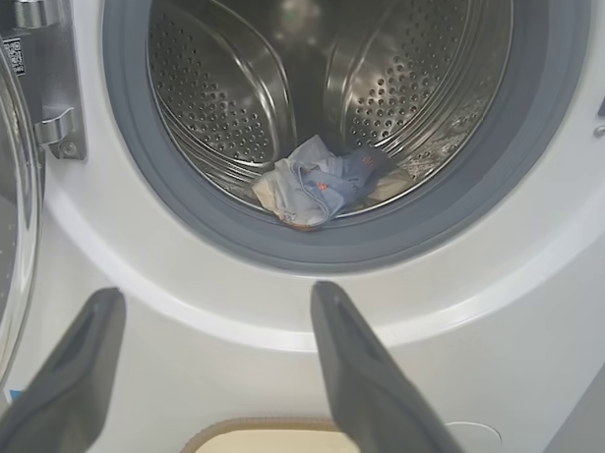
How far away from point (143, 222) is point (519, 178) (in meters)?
0.309

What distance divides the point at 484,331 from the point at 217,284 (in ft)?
0.804

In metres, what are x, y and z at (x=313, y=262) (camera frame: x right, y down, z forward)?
(0.009, 0.033, 0.437)

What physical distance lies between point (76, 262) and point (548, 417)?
1.585 feet

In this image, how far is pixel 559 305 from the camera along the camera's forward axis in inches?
17.28

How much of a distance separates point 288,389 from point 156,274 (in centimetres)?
17.8

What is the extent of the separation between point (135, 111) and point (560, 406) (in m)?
0.482

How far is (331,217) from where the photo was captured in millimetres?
481

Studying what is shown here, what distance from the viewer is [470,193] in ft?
1.367

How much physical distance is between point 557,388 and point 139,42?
1.581 ft

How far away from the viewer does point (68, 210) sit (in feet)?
1.259

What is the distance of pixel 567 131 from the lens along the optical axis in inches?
14.98

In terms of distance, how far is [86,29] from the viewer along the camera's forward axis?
0.317 m

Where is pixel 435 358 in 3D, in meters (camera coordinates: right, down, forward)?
(0.123, 0.125, 0.468)

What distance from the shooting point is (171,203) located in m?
0.403

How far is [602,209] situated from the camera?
1.334 ft

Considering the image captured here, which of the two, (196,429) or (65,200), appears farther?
(196,429)

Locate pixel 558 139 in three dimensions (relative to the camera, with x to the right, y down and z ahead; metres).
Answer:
(0.188, -0.064, 0.385)

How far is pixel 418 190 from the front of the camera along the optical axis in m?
0.482
